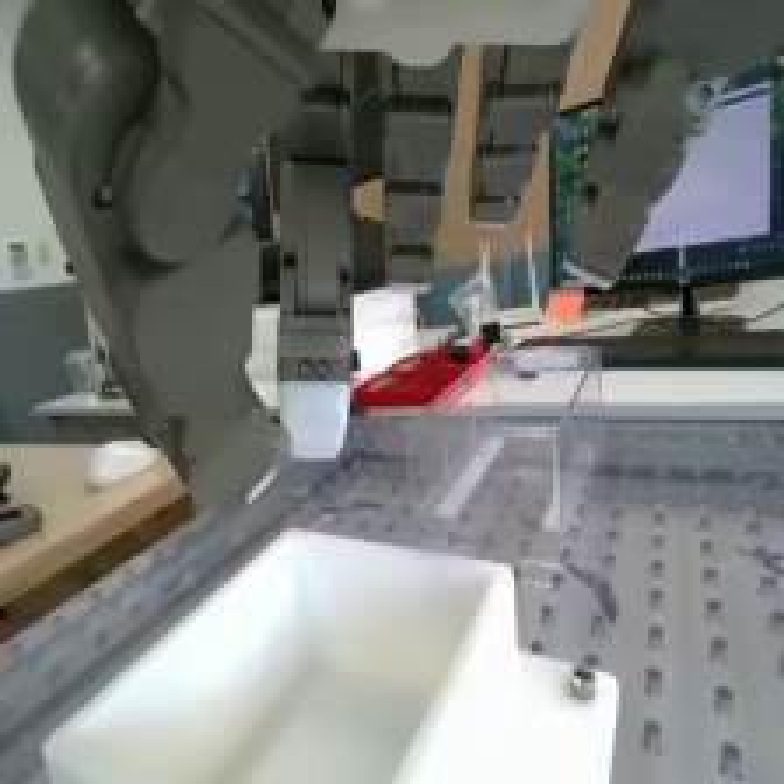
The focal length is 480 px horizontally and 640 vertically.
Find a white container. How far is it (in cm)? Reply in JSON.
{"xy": [327, 659], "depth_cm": 20.1}
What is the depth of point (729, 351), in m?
0.766
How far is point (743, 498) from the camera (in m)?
0.303
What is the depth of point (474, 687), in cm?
13.3
